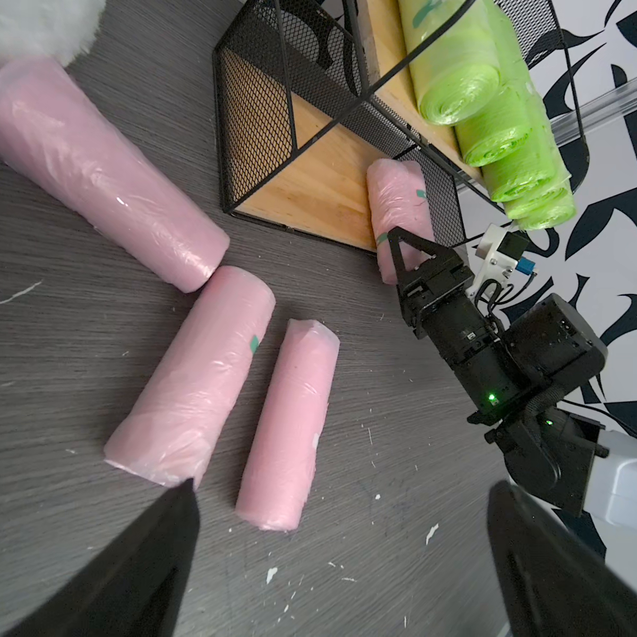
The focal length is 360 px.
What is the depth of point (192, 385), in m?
0.21
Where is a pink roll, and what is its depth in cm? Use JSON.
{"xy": [35, 118], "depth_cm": 17.6}
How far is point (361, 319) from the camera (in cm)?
41.6
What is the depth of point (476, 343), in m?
0.34
